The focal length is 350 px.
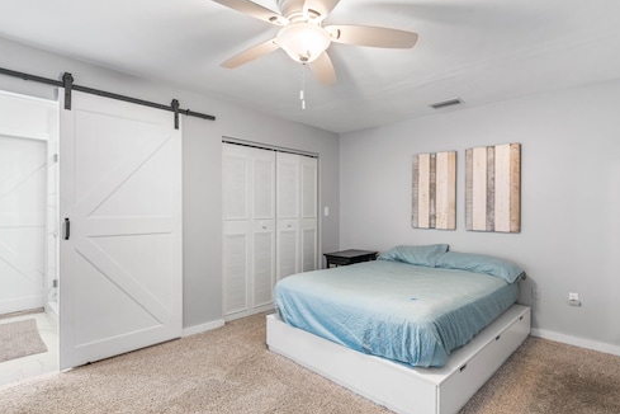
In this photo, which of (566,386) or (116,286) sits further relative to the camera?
(116,286)

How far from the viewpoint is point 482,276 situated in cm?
312

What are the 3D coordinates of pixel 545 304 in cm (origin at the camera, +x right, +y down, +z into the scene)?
(231, 95, 326)

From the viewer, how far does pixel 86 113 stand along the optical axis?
9.74 feet

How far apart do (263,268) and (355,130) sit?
7.59 feet

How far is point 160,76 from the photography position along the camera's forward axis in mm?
3261

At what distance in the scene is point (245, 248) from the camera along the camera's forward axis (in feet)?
13.7

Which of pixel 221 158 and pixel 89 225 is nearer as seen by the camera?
pixel 89 225

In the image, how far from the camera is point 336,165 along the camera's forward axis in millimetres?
5210

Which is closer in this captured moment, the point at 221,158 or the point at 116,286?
the point at 116,286

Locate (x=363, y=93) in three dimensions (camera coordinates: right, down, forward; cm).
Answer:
(54, -113, 346)

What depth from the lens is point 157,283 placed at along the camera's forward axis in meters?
3.37

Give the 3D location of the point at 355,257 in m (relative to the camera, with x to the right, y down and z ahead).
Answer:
(0.58, 0.62, 4.31)

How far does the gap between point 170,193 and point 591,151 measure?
3922mm

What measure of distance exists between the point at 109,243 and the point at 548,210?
4026 mm

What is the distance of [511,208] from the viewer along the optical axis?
136 inches

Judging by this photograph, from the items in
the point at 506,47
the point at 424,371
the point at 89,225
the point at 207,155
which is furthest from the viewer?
the point at 207,155

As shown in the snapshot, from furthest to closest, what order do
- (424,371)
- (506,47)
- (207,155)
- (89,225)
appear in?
(207,155) → (89,225) → (506,47) → (424,371)

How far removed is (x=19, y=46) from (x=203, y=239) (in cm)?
207

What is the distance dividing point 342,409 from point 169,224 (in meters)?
2.27

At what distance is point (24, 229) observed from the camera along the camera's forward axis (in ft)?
14.9

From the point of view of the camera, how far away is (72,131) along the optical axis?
9.52ft

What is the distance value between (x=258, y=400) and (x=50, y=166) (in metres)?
3.56
